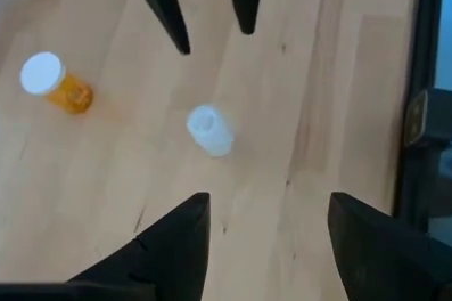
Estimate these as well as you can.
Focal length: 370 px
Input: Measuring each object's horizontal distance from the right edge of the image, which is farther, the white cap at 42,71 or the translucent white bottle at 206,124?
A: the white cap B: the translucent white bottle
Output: A
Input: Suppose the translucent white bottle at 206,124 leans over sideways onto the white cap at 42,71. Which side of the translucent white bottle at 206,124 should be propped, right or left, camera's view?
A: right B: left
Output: B
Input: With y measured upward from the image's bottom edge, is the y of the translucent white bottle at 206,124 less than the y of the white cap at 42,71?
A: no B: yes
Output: B
